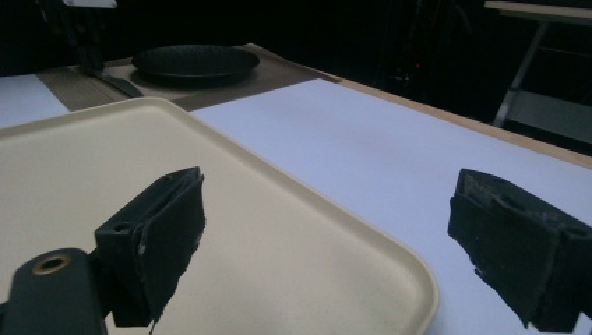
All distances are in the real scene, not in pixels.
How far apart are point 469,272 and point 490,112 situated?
5.363ft

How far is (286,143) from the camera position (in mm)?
339

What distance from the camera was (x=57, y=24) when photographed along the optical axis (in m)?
0.42

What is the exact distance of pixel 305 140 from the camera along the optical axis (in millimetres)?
348

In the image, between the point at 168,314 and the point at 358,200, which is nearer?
the point at 168,314

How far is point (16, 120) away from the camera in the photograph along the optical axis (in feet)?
1.12

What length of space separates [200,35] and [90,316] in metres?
0.73

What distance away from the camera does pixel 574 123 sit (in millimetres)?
1286

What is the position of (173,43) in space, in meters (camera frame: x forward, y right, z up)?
(0.640, -0.257, 0.264)

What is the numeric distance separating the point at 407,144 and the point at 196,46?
46.1 cm

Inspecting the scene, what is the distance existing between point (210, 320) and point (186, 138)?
207 mm

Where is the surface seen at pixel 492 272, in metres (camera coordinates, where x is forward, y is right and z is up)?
(0.075, 0.049, -0.026)

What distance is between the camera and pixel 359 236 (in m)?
0.21

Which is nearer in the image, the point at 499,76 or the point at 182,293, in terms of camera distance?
the point at 182,293

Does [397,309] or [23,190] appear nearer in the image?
[397,309]

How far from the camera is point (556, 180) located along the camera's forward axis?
12.08 inches

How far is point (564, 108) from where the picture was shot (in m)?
1.30

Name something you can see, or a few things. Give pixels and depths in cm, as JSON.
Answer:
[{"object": "tray", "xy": [293, 244], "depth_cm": 21.0}]
